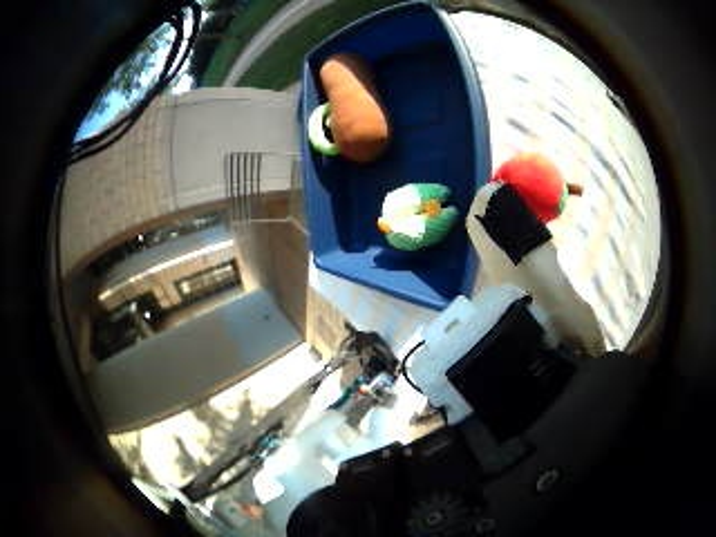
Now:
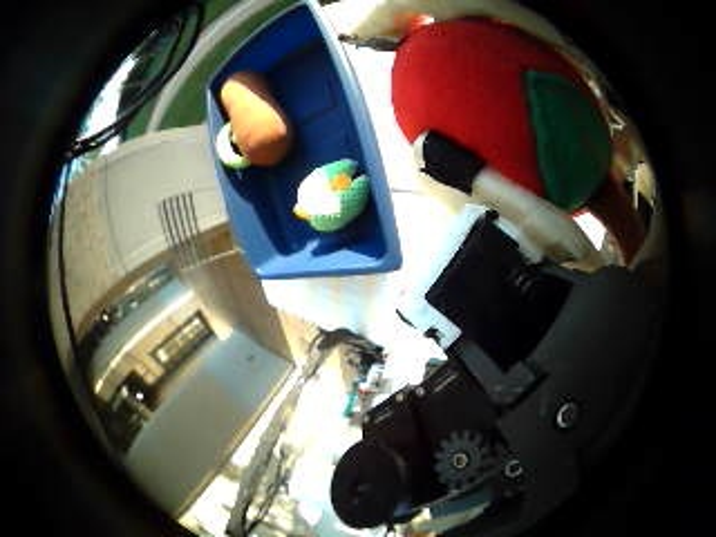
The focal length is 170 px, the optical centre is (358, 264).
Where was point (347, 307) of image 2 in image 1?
[385, 317]
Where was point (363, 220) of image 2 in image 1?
[438, 251]
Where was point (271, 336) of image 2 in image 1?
[294, 305]
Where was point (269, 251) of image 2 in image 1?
[332, 243]
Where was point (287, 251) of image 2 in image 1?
[349, 249]
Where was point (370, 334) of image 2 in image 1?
[394, 346]
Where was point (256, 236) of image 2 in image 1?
[324, 224]
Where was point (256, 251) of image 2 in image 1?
[319, 239]
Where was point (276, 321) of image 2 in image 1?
[302, 293]
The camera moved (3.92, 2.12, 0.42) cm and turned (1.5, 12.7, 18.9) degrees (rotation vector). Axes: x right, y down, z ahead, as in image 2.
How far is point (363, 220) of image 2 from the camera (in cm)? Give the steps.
Match in image 1: (438, 251)
Lens distortion: small
With the camera's turn undone = (438, 251) rotated by (-1.5, -12.7, -18.9) degrees = (389, 239)
Parallax in x = 389 − 363 = 26 px
Pixels from centre = 389 − 358 = 31 px
Depth = (focal length × move right − pixels from centre × move ahead) / parallax = (170 × 3.92 − 31 × 0.42) / 26 = (666.4 − 13.02) / 26 = 653.38 / 26 = 25.1 cm
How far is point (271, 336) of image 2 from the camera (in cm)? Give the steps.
Match in image 1: (294, 305)
Lens distortion: too large to triangulate
Depth by eye ≈ 261.6 cm
